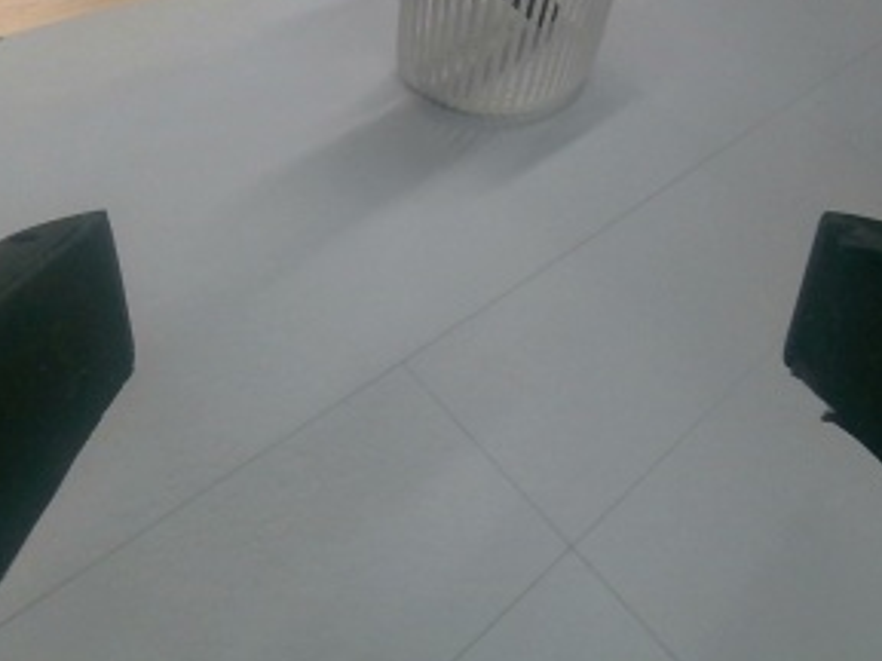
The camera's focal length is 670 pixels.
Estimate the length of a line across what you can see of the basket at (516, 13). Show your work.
Physical size ≈ 10.9 cm
Opposite edges: (399, 24), (607, 24)
Apparent size = 607 − 399 = 208 px
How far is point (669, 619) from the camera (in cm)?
21.7
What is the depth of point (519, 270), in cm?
30.1
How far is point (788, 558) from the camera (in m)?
0.233
